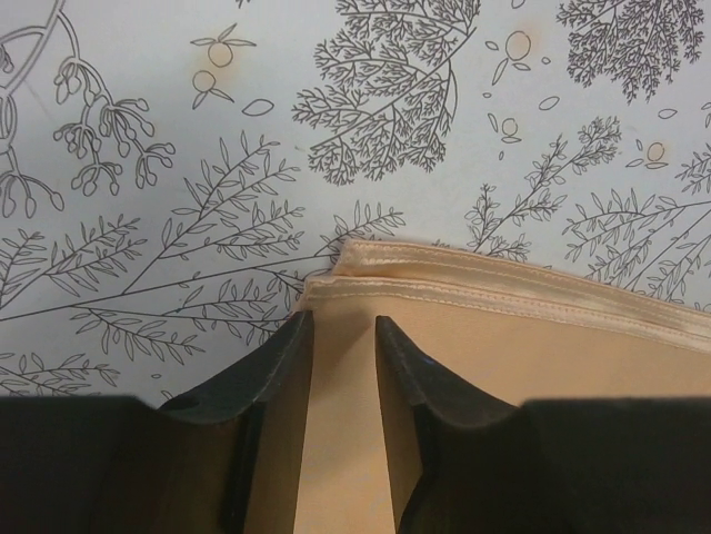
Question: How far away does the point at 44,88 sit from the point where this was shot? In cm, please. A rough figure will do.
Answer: Approximately 12cm

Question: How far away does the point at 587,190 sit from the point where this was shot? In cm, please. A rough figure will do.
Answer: Approximately 16cm

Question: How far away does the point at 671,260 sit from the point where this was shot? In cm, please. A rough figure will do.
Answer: Approximately 18cm

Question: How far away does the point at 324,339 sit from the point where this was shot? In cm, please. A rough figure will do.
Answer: Approximately 16cm

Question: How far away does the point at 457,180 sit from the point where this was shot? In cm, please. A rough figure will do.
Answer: Approximately 15cm

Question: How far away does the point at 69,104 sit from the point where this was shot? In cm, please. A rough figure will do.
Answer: Approximately 12cm

